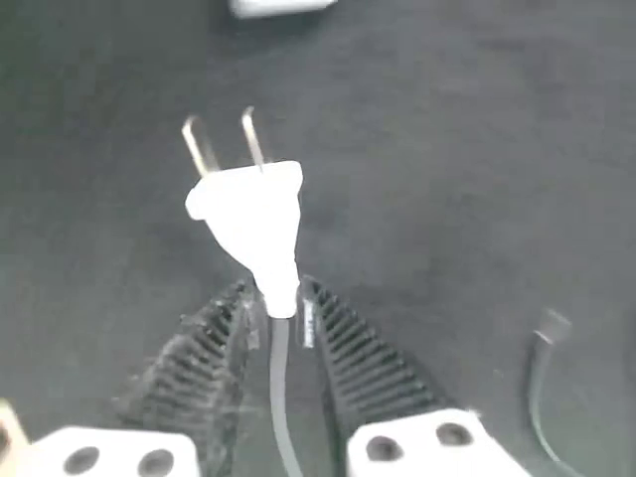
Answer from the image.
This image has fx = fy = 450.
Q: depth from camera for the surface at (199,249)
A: I'd estimate 15.0 cm.
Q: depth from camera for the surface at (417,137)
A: I'd estimate 15.5 cm.
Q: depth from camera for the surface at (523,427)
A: I'd estimate 20.7 cm.
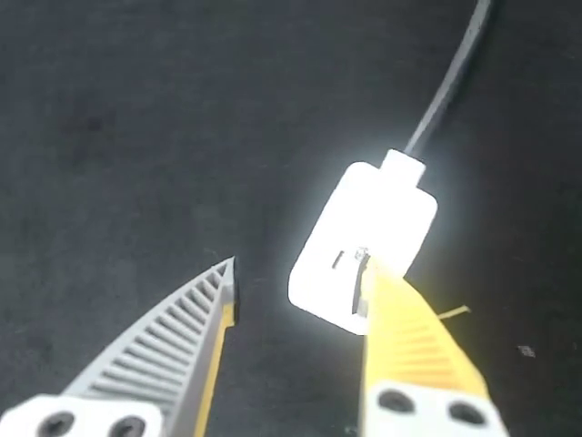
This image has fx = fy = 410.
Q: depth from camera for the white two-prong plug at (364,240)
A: I'd estimate 12.3 cm.
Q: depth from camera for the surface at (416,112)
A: I'd estimate 12.8 cm.
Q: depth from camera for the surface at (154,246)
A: I'd estimate 13.9 cm.
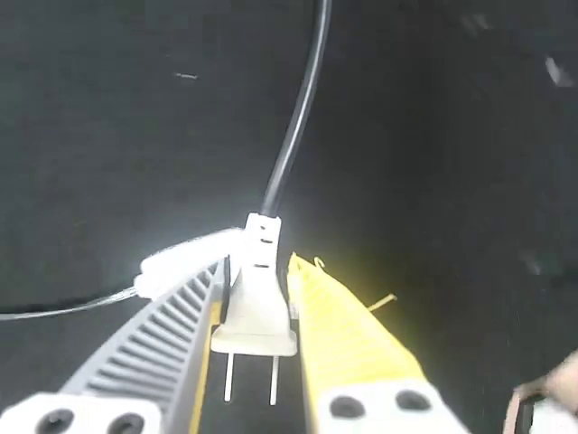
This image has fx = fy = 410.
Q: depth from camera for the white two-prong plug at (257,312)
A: I'd estimate 12.2 cm.
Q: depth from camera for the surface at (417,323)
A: I'd estimate 22.2 cm.
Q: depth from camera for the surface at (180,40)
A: I'd estimate 20.8 cm.
